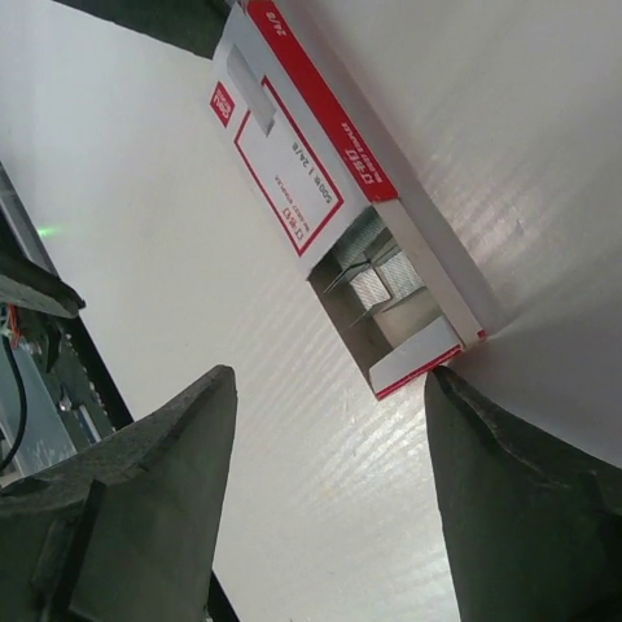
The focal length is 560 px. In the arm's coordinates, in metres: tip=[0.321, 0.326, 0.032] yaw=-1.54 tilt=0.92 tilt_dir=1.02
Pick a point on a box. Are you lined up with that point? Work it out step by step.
Box: at (402, 290)
Where the gripper would land if lowered vertically: (368, 356)
Offset right in the picture ~ 0.009 m
Offset up in the picture ~ 0.022 m
Picture right, in the arm's axes = (cos(yaw), sin(yaw)) = (cos(-1.54), sin(-1.54)) = (0.031, -1.000)
Picture up, in the arm's axes = (-sin(yaw), cos(yaw)) = (1.000, 0.031)
Move = offset right * picture right + offset up * picture up = 0.009 * (0.031, -1.000) + 0.022 * (1.000, 0.031) = (0.022, -0.008) m
Target = tip + move = (0.321, 0.326) + (0.022, -0.008) = (0.343, 0.318) m
Length of the move = sqrt(0.022**2 + (-0.008)**2) = 0.023 m
Lined up (within 0.02 m)? 0.023 >= 0.02, so no
